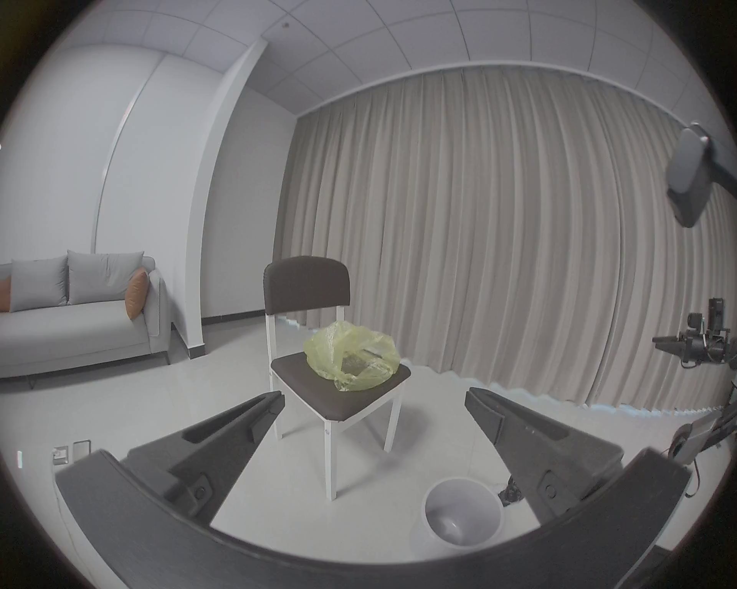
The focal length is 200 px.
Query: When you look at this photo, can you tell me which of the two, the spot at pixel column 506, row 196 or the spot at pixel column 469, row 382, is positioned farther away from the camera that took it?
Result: spot at pixel column 469, row 382
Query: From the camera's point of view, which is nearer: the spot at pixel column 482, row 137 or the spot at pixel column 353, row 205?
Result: spot at pixel column 482, row 137
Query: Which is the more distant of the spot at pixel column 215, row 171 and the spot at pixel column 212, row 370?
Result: spot at pixel column 215, row 171
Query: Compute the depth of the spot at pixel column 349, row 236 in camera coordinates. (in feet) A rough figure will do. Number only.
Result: 6
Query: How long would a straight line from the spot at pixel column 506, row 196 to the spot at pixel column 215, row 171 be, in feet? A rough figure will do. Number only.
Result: 9
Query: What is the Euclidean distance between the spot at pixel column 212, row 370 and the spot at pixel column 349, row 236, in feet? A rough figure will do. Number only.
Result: 5
